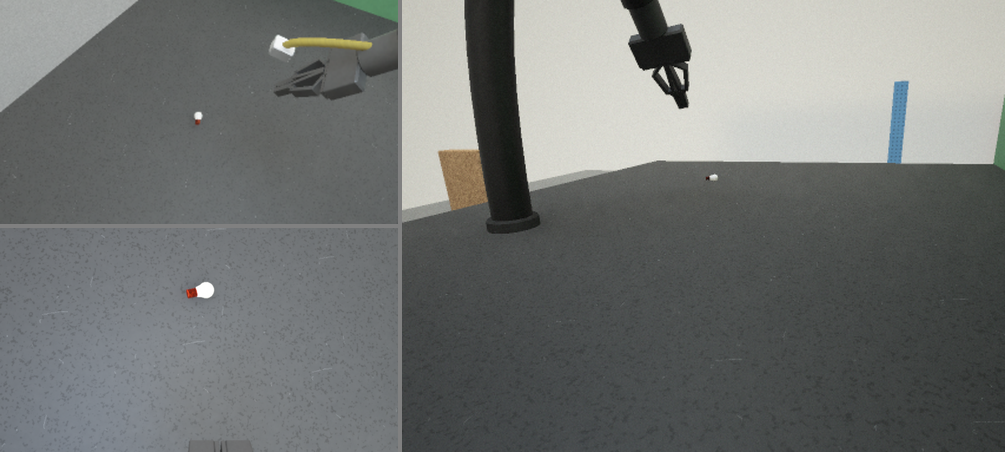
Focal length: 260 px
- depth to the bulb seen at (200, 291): 12.7 inches
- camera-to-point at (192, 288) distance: 13.4 inches
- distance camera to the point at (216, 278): 13.7 inches
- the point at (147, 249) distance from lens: 13.6 inches
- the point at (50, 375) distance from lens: 11.4 inches
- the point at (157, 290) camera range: 13.1 inches
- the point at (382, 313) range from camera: 14.6 inches
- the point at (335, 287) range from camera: 14.6 inches
